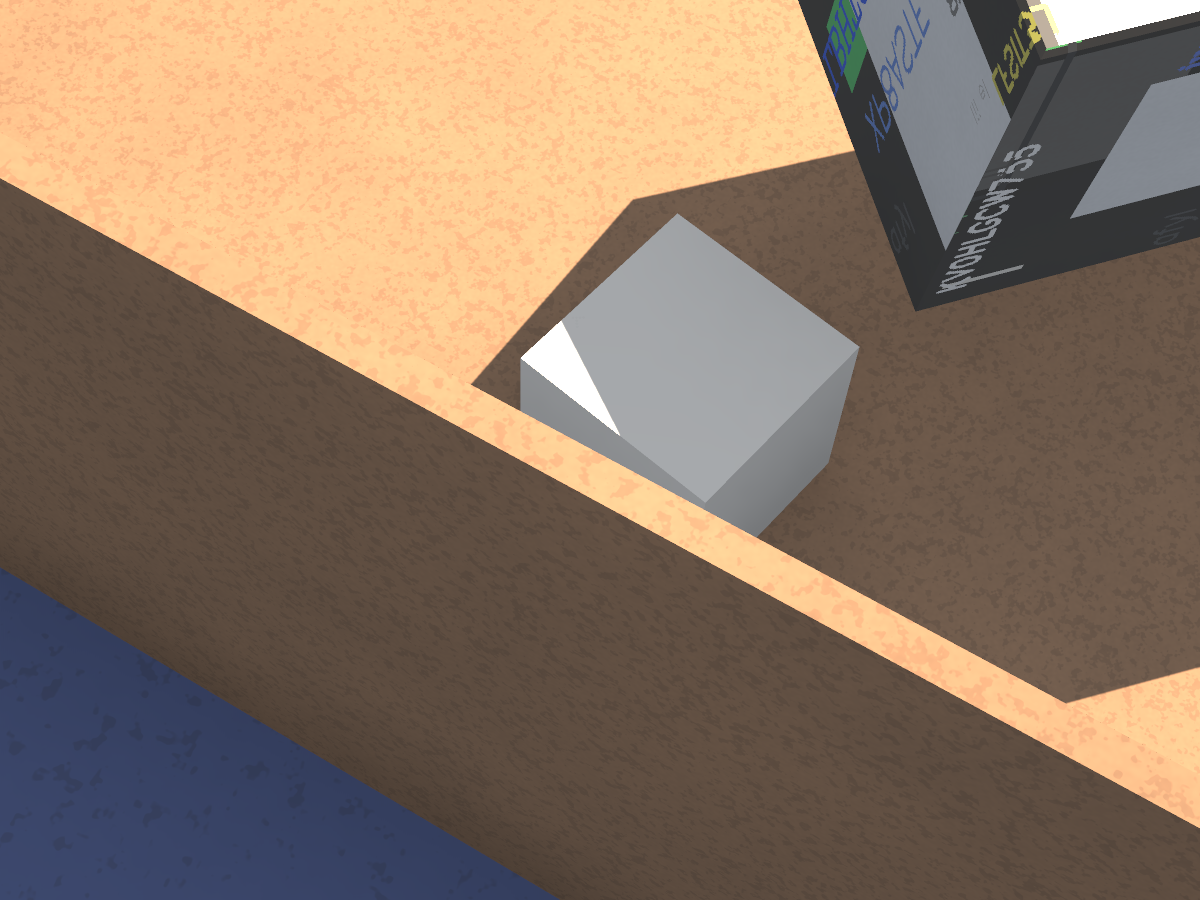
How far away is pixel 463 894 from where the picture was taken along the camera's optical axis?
296mm

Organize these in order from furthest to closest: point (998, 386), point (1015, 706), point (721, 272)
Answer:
point (998, 386), point (721, 272), point (1015, 706)

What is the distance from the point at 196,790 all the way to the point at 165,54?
13.3 cm

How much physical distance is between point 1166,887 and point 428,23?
0.744ft

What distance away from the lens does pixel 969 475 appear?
1.077ft

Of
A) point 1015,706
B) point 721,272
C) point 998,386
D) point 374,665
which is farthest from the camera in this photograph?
point 998,386

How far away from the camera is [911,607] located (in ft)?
1.039

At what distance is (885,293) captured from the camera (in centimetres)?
34.4

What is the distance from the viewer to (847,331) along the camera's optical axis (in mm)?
341

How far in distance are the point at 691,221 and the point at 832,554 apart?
6.4 centimetres

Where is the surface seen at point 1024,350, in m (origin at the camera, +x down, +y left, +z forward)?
(-0.016, -0.068, 0.340)

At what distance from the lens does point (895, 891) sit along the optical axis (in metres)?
0.226

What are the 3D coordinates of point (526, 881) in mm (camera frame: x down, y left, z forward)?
(61, 10, 297)

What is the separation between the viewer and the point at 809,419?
0.991 ft

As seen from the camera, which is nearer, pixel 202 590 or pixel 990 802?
pixel 990 802

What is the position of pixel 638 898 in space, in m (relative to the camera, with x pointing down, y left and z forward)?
(0.059, -0.005, 0.276)

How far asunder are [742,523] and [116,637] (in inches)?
3.71

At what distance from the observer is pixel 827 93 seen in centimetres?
36.4

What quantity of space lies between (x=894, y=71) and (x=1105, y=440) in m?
0.078

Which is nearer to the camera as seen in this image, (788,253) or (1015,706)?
(1015,706)

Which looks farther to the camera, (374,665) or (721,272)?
(721,272)

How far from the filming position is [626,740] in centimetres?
23.4

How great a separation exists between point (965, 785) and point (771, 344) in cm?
11.3
